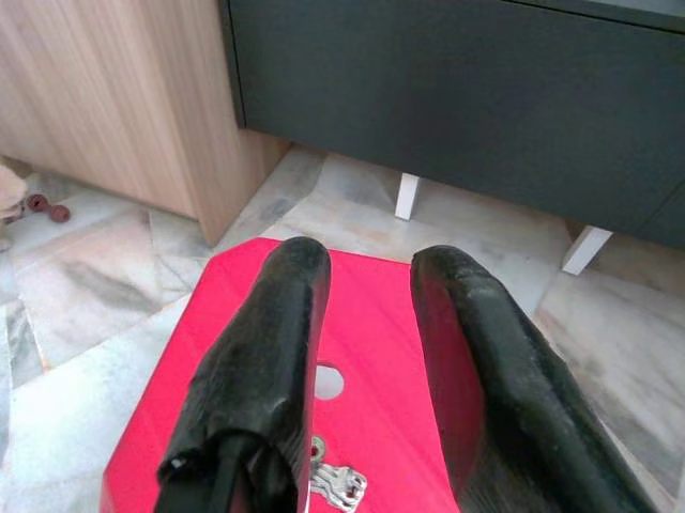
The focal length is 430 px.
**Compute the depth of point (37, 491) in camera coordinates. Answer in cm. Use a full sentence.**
From the lens, point (37, 491) is about 67.1 cm away.

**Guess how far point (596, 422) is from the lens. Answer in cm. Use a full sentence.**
Seen from the camera, point (596, 422) lies at a depth of 6.1 cm.

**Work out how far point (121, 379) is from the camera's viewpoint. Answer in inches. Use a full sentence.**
From the viewpoint of this photo, point (121, 379) is 30.8 in away.

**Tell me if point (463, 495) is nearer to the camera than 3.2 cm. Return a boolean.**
False

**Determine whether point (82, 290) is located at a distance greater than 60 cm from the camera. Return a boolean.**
True

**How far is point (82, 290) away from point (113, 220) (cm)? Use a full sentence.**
The real-world distance between point (82, 290) and point (113, 220) is approximately 19.4 cm.

